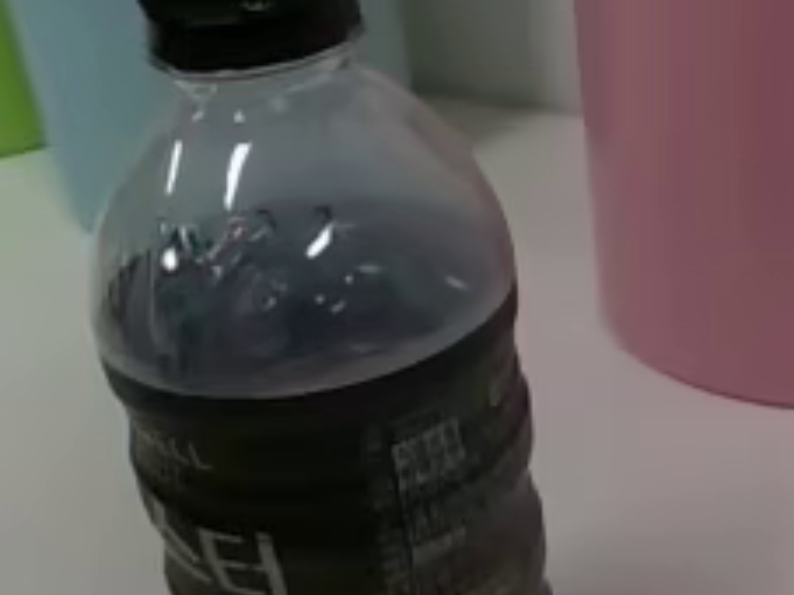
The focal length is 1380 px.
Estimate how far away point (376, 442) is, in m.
0.20
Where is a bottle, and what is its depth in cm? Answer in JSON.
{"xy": [334, 421], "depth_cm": 20.0}
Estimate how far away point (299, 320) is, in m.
0.20
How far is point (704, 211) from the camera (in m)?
0.38
